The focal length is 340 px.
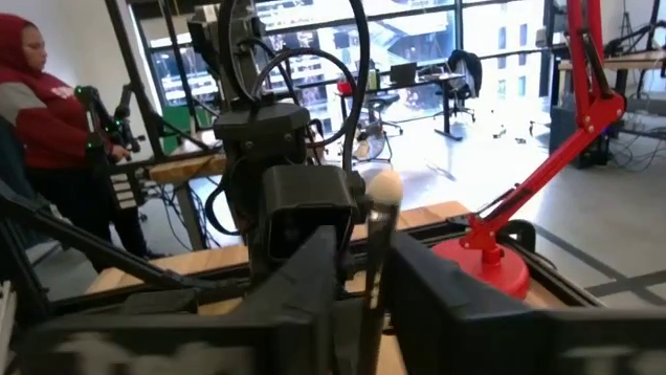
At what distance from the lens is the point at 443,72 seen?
4.63 metres

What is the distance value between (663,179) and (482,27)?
291.5cm

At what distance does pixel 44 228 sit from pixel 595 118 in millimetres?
737

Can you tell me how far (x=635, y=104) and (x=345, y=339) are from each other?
3.65 meters

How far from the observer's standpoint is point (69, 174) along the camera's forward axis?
1639 mm

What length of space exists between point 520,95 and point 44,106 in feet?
16.57

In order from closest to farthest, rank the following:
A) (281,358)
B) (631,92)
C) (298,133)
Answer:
1. (281,358)
2. (298,133)
3. (631,92)

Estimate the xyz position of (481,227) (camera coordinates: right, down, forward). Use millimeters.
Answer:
(203, 55, 468)

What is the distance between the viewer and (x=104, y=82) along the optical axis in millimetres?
3478

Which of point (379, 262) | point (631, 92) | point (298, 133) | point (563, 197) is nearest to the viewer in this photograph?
point (379, 262)

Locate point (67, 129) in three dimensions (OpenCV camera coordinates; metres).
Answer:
(-1.304, -0.285, 1.641)

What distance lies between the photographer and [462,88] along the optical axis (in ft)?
15.36

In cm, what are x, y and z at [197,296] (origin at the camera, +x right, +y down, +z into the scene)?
(-21.2, 17.1, 52.9)

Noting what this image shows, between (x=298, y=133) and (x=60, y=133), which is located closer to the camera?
(x=298, y=133)

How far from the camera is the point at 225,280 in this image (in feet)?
1.81

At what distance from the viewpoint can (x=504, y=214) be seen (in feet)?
1.51

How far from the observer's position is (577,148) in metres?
0.44

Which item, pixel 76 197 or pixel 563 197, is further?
pixel 563 197

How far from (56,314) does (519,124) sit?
470.8 centimetres

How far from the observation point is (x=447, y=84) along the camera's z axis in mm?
4636

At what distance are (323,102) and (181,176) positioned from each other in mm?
3118

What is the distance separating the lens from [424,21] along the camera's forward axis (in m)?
4.48

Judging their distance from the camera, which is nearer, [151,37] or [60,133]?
[60,133]
